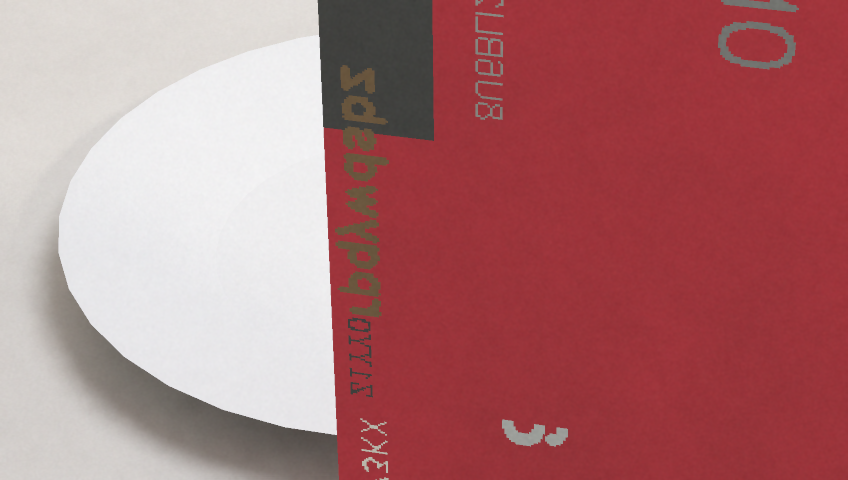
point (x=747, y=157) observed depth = 355 mm
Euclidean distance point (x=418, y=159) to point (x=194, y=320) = 253 mm
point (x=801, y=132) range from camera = 350 mm
